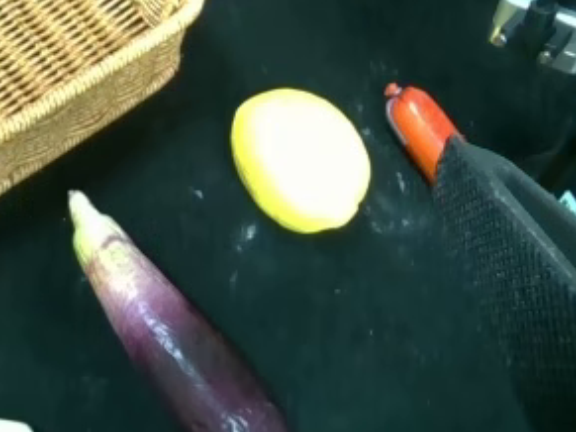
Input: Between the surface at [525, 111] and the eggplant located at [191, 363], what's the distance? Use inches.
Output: 11.3 inches
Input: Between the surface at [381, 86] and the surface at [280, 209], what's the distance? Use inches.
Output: 5.2 inches
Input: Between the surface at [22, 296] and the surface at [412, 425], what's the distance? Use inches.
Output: 8.4 inches
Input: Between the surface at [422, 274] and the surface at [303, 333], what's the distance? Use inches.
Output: 3.2 inches
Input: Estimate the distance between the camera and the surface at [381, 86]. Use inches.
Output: 16.7 inches
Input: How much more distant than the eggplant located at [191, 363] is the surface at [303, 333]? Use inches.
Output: 2.4 inches
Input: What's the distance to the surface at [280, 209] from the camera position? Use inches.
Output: 13.3 inches
